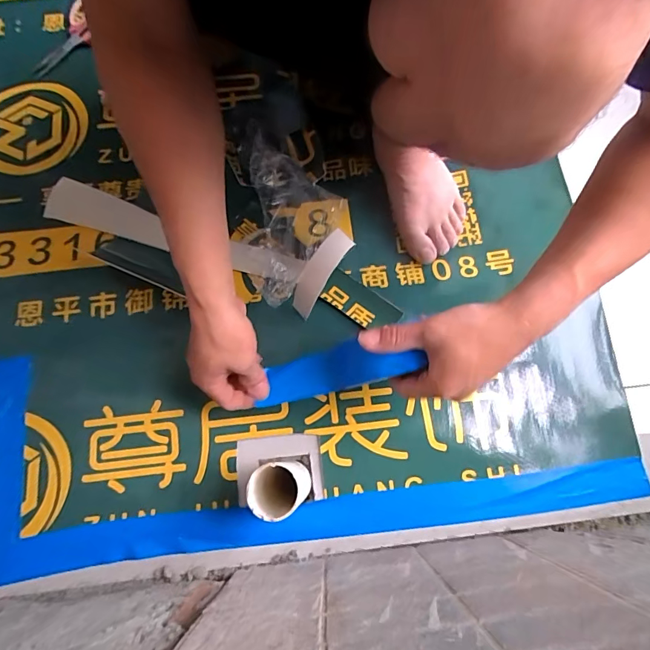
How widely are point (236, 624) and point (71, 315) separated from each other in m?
0.42

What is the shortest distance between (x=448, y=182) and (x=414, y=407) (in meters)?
0.30

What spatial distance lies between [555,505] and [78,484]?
552 millimetres

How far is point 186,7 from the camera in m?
0.34

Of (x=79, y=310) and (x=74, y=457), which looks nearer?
(x=74, y=457)

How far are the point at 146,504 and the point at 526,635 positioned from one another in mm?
401

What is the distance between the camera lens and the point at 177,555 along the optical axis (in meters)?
0.47

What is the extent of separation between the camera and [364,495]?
1.595 ft

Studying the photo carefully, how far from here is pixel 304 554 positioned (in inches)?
18.55

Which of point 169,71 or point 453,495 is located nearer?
point 169,71

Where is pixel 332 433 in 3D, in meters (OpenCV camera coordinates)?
(0.009, 0.128, 0.505)

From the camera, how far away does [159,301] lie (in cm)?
55.3

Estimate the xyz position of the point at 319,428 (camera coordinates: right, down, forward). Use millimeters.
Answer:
(-6, 123, 505)

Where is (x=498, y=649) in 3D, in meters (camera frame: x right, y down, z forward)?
(0.097, 0.182, 0.239)

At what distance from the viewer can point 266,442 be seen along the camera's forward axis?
1.645 feet

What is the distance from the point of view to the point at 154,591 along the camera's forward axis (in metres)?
0.44

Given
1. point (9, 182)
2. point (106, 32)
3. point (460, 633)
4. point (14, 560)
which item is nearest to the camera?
point (460, 633)

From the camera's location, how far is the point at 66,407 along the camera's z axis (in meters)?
0.51

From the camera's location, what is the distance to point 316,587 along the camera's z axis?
14.83 inches

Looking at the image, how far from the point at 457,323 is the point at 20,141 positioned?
26.39 inches

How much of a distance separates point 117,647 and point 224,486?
188 mm

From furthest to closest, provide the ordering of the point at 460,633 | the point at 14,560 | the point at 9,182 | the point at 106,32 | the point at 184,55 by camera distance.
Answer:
1. the point at 9,182
2. the point at 14,560
3. the point at 184,55
4. the point at 106,32
5. the point at 460,633

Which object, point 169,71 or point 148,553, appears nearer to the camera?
point 169,71
